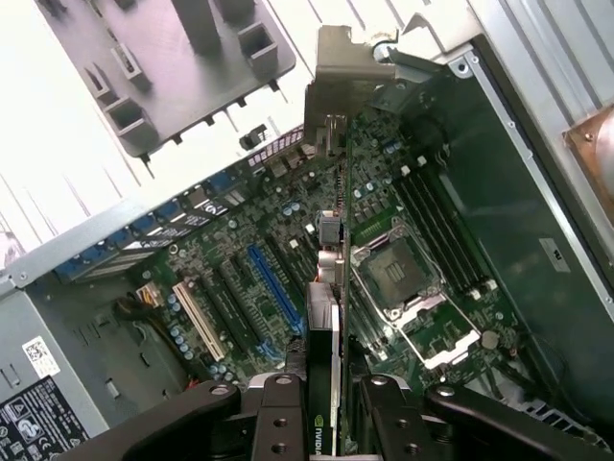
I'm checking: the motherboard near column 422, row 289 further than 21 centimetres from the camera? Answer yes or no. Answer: yes
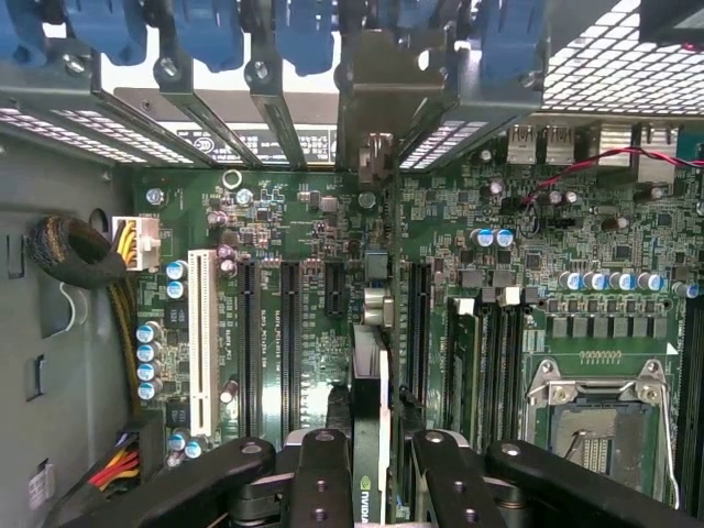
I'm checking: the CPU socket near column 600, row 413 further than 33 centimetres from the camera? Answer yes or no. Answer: no
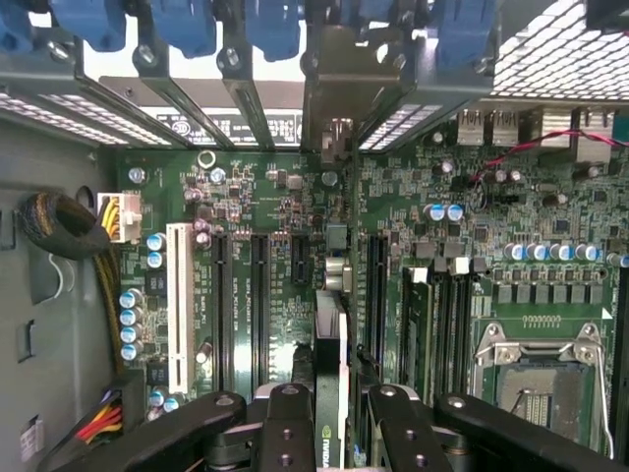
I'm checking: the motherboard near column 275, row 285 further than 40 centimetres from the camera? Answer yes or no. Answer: no
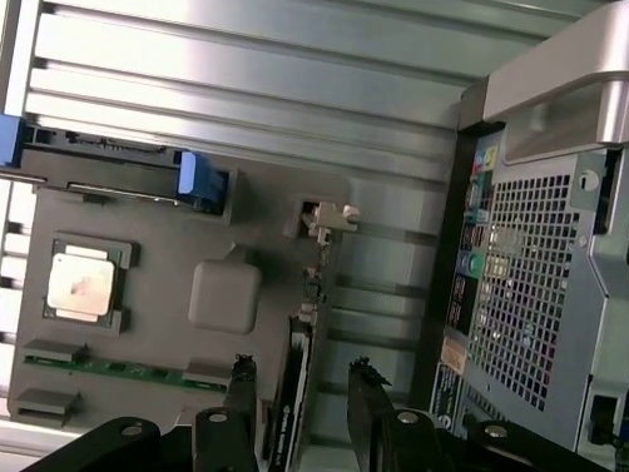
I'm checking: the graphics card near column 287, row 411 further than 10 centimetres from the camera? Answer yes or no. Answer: yes
